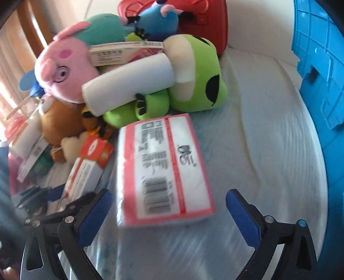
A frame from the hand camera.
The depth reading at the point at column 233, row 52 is 413 millimeters.
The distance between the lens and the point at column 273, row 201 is 150 millimeters.
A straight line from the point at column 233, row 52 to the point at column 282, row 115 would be 330 millimeters long.
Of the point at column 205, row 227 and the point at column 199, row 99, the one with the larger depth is the point at column 199, row 99.
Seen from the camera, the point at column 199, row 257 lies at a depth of 128 millimeters.
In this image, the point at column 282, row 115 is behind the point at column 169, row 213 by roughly 117 millimeters.
